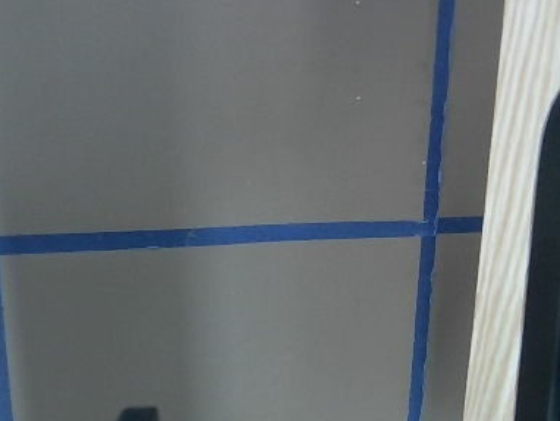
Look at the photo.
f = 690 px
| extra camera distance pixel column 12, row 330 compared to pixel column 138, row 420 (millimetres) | 222 |
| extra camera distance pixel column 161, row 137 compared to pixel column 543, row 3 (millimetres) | 168 |
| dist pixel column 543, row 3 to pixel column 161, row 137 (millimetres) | 214 |
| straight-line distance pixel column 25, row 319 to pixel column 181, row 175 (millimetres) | 109 |
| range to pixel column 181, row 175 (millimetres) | 361 |
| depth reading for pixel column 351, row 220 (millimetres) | 388 |
